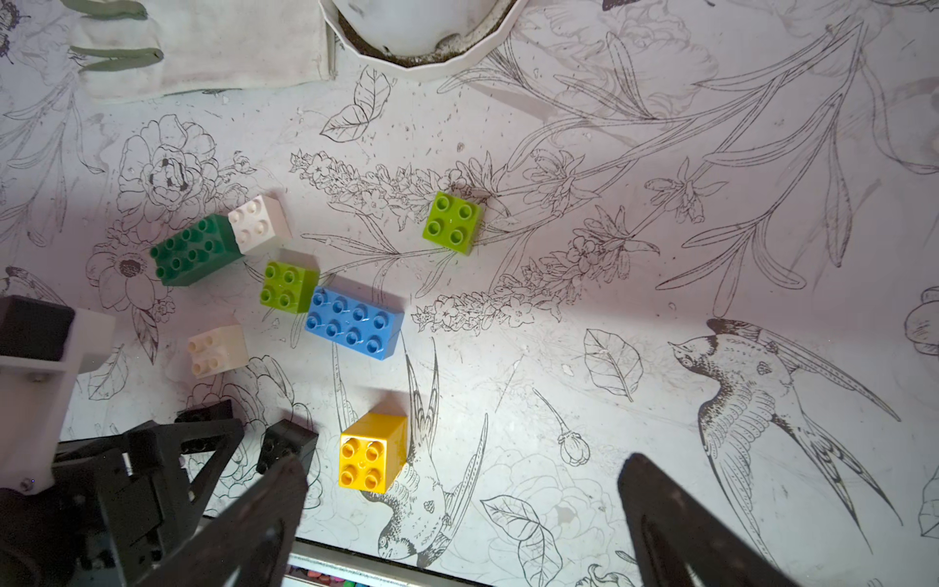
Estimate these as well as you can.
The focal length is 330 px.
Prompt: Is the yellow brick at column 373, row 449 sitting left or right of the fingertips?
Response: Left

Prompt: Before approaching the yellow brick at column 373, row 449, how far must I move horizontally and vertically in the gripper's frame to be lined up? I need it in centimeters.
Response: Left by 5.5 cm / down by 8.6 cm

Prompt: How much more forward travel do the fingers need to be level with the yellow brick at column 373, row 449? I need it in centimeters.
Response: Roughly 7.7 cm

